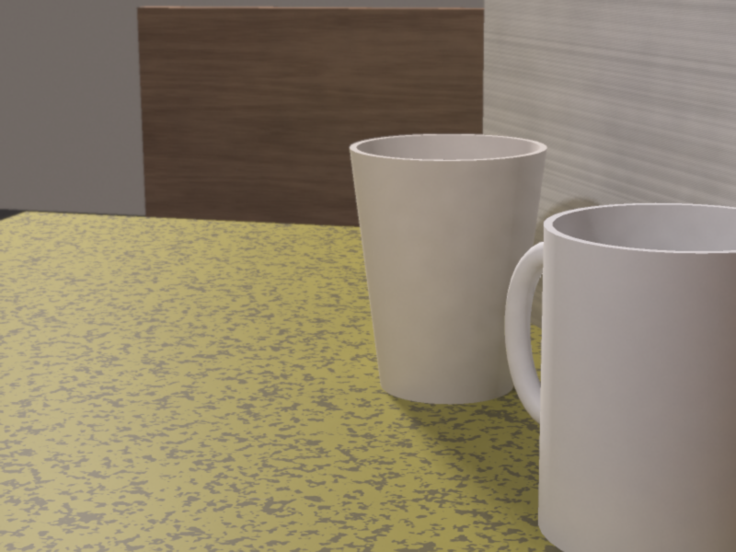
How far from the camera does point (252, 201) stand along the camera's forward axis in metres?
1.37

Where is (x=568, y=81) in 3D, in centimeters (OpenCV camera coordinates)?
(10.1, -9.8, 74.3)

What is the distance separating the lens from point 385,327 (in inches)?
26.47

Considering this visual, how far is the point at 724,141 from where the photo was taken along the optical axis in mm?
612

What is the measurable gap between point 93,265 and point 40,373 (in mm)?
247

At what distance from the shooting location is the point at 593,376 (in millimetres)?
483

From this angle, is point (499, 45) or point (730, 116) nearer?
point (730, 116)

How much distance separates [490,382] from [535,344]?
0.10 meters

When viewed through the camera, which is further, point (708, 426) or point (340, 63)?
point (340, 63)

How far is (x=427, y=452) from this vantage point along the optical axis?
0.61 metres

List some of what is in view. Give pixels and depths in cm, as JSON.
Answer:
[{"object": "cup", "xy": [444, 257], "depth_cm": 64.5}]

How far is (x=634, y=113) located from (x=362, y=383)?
17.9 cm

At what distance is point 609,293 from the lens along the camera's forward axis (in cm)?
47.3

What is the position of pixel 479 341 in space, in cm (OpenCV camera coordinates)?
(5.0, 2.9, 66.1)

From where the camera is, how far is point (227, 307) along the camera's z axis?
848 millimetres

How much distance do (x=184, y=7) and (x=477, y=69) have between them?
278mm

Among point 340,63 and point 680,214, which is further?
point 340,63

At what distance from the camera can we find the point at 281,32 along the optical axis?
1.33 m
